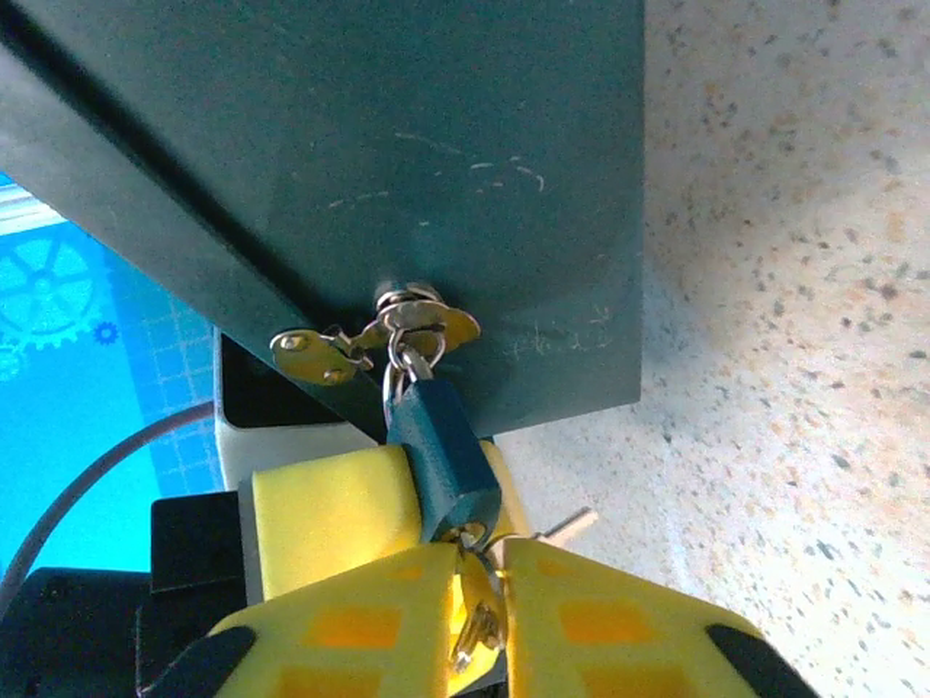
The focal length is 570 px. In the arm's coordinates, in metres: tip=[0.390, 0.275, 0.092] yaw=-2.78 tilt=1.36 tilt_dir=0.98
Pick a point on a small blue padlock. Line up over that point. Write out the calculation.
Small blue padlock: pixel (427, 420)
Spot straight below the gripper: (476, 565)
Error right in the image ≈ -0.020 m
Error up in the image ≈ 0.014 m
Image right, in the arm's axes = (cos(yaw), sin(yaw)) = (cos(-2.78), sin(-2.78)) = (-0.935, -0.354)
Image up, in the arm's axes = (-sin(yaw), cos(yaw)) = (0.354, -0.935)
Move = error right × image right + error up × image up = -0.020 × (-0.935, -0.354) + 0.014 × (0.354, -0.935) = (0.024, -0.006) m
Goal = tip + move = (0.390, 0.275) + (0.024, -0.006) = (0.414, 0.269) m
Distance to move = √(0.024² + (-0.006)²) = 0.025 m
Lined up before the move (within 0.02 m)? 0.025 ≥ 0.02, so no
